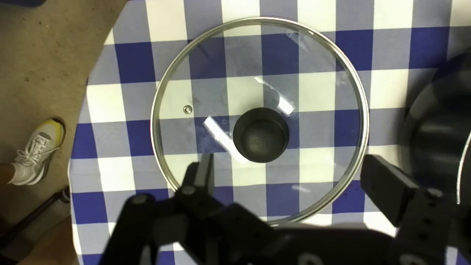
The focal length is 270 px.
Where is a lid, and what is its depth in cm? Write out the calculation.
Location: (296, 133)
Edge pixels: (161, 79), (364, 152)
Span in the image = √((364 - 161)² + (152 - 79)²) = 216 px
Actual span ≈ 24.8 cm
Depth = focal length × actual span / span in the image = 270 × 24.8 / 216 = 31.0 cm
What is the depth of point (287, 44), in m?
0.298
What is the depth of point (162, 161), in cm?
32.6
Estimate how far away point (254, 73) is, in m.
0.306
